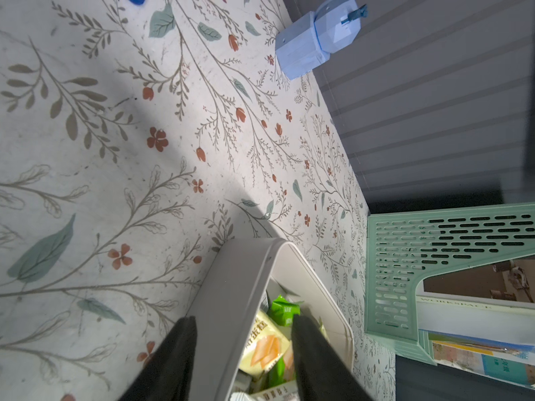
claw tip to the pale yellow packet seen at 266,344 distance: 104 millimeters
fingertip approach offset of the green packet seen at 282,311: 88 millimeters
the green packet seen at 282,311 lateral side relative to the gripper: right
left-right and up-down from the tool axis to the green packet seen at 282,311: right: 41 millimeters, then down: 102 millimeters
